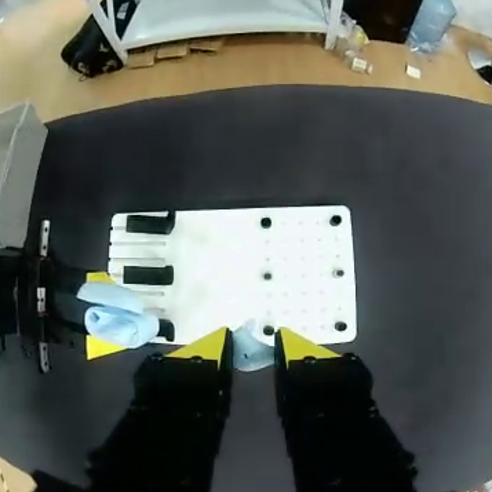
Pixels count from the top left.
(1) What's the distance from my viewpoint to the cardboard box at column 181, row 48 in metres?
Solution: 1.282m
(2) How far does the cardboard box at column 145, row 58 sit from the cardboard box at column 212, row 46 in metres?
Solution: 0.378m
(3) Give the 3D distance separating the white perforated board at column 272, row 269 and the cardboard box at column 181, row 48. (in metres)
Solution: 1.440m
